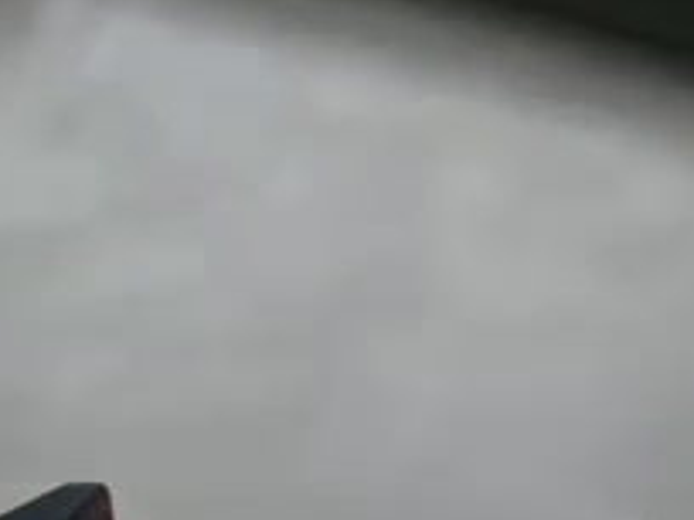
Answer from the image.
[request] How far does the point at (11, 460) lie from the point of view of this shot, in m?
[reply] 0.264 metres
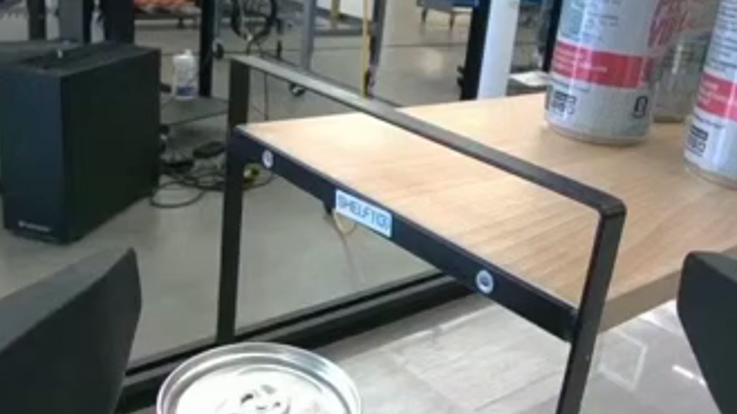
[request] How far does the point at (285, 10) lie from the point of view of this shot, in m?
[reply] 4.799 metres
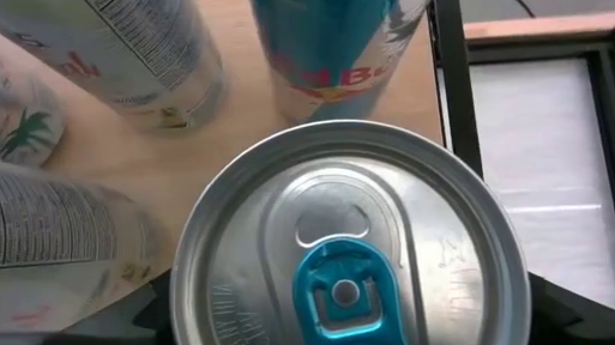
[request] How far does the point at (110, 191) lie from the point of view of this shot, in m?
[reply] 0.170 metres
